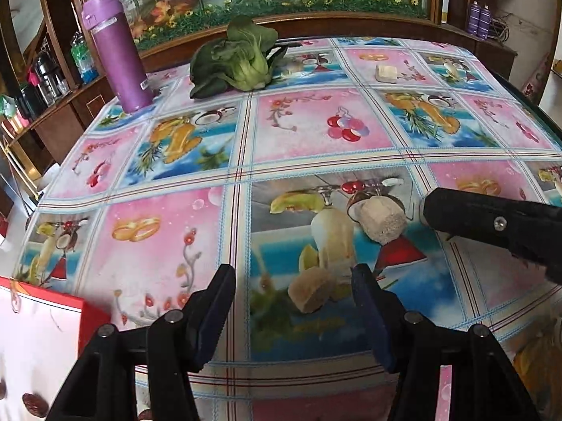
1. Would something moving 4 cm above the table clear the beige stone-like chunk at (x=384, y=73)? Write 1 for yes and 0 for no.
1
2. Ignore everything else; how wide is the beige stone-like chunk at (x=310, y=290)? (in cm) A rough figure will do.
Around 3 cm across.
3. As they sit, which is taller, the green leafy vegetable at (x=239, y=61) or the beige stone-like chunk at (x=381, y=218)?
It's the green leafy vegetable.
